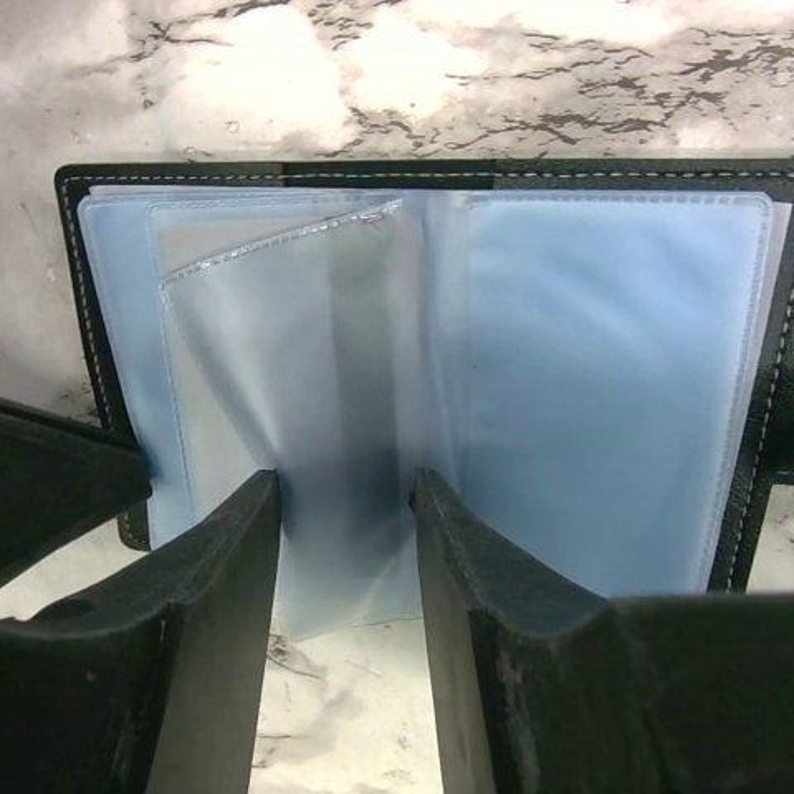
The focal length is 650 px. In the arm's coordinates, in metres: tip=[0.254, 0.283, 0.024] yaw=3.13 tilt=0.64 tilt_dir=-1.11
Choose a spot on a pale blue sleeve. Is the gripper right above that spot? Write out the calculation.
Pale blue sleeve: pixel (338, 356)
Going straight down, the gripper lands at: (348, 486)
Gap right in the image ≈ 0.001 m
Gap up in the image ≈ 0.032 m
Image right, in the arm's axes = (cos(yaw), sin(yaw)) = (cos(3.13), sin(3.13)) = (-1.000, 0.012)
Image up, in the arm's axes = (-sin(yaw), cos(yaw)) = (-0.012, -1.000)
Move = gap right × image right + gap up × image up = 0.001 × (-1.000, 0.012) + 0.032 × (-0.012, -1.000) = (-0.001, -0.032) m
Target = tip + move = (0.254, 0.283) + (-0.001, -0.032) = (0.253, 0.251) m
Distance to move = √((-0.001)² + (-0.032)²) = 0.032 m
Lined up (within 0.02 m)? 0.032 ≥ 0.02, so no
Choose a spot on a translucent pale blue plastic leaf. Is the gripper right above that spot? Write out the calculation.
Translucent pale blue plastic leaf: pixel (338, 414)
Going straight down, the gripper lands at: (348, 486)
Gap right in the image ≈ 0.000 m
Gap up in the image ≈ 0.019 m
Image right, in the arm's axes = (cos(yaw), sin(yaw)) = (cos(3.13), sin(3.13)) = (-1.000, 0.012)
Image up, in the arm's axes = (-sin(yaw), cos(yaw)) = (-0.012, -1.000)
Move = gap right × image right + gap up × image up = 0.000 × (-1.000, 0.012) + 0.019 × (-0.012, -1.000) = (0.000, -0.019) m
Target = tip + move = (0.254, 0.283) + (0.000, -0.019) = (0.254, 0.264) m
Distance to move = √(0.000² + (-0.019)²) = 0.019 m
Lined up (within 0.02 m)? 0.019 < 0.02, so yes
